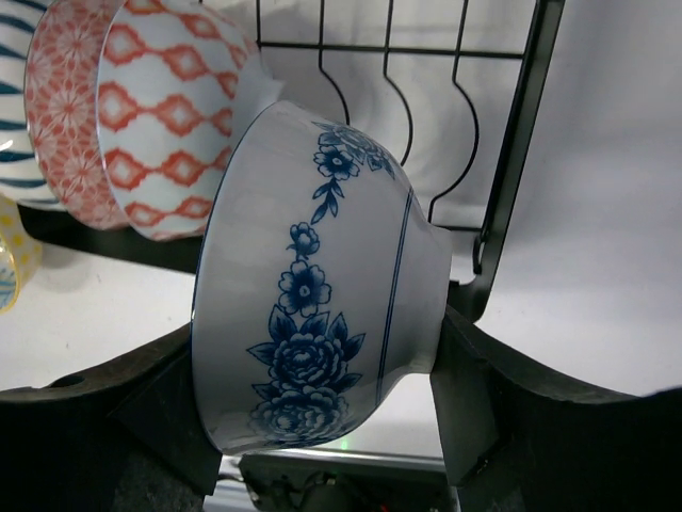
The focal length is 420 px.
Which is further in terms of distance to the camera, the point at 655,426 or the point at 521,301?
the point at 521,301

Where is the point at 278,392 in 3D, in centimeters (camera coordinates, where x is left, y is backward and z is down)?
(1.6, -9.7, 3.2)

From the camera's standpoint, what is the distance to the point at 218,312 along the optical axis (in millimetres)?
93

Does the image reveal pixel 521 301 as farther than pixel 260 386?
Yes

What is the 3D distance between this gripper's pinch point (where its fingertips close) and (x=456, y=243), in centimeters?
12.7

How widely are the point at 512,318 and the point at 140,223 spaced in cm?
22.5

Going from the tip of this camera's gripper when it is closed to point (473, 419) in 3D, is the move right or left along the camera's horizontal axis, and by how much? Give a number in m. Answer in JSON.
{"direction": "right", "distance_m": 0.032}

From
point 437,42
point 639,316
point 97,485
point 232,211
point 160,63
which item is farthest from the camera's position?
point 639,316

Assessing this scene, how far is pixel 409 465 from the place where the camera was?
351 millimetres

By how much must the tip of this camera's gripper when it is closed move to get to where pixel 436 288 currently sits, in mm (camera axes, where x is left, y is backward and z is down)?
(-29, 33, -9)

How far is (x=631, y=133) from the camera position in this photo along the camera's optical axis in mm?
213

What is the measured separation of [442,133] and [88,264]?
1.056 feet

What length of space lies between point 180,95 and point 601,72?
198 millimetres

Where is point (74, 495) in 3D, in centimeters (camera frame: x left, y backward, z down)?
(4.1, -6.2, 3.6)

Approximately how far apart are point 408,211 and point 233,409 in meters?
0.066

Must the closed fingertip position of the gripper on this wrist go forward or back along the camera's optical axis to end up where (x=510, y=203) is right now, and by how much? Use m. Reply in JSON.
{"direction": "forward", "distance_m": 0.039}

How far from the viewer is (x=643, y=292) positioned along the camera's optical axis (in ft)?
0.798

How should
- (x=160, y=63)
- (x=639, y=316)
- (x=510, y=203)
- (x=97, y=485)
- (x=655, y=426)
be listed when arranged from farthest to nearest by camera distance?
(x=639, y=316) → (x=510, y=203) → (x=160, y=63) → (x=97, y=485) → (x=655, y=426)

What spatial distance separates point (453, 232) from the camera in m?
0.250

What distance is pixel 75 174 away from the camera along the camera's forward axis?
0.580ft

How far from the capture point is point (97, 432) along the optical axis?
63mm

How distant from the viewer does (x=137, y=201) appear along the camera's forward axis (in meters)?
0.172

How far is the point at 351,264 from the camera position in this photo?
0.099 metres

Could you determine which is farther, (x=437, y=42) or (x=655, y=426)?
(x=437, y=42)

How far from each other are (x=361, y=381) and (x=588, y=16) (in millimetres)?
207

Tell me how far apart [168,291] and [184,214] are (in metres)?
0.193

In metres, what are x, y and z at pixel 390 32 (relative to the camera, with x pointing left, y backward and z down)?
(-0.021, -0.215, -0.114)
